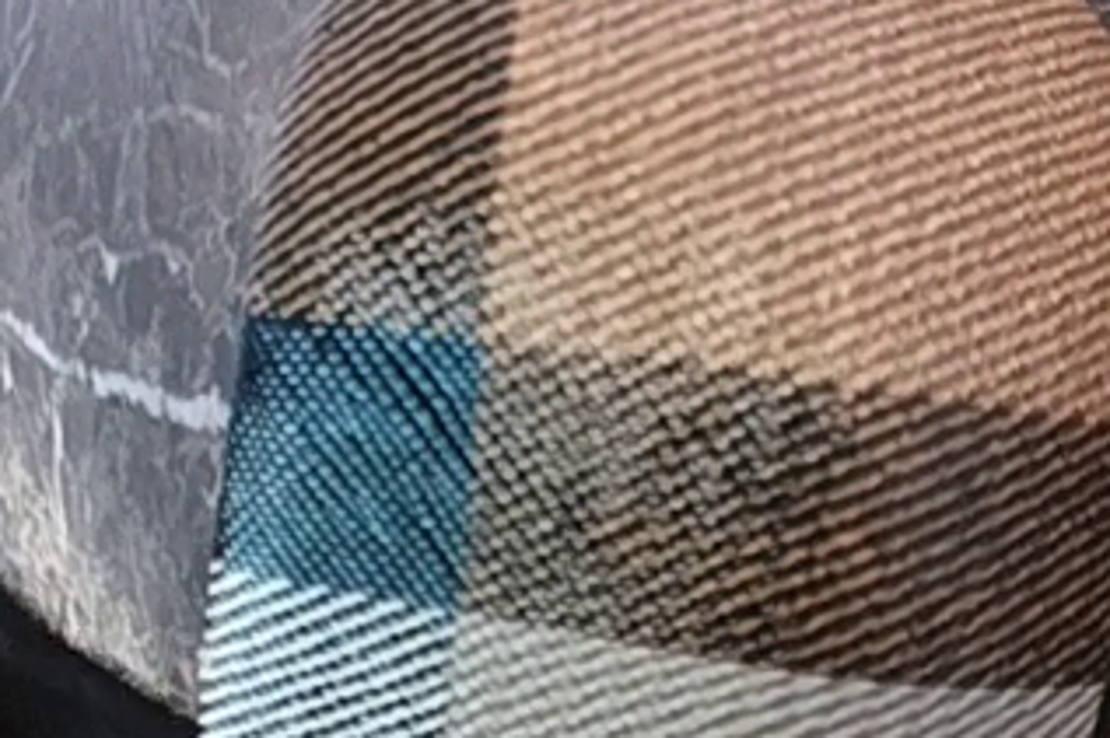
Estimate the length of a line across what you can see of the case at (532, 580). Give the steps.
Real size: about 5.9 cm
Endpoints: (217, 540), (1106, 653)
Size in the image = sqrt((1106 - 217)^2 + (653 - 540)^2) = 896 px
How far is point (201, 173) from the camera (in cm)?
21.2
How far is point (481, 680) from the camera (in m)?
0.071
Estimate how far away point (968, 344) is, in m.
0.067
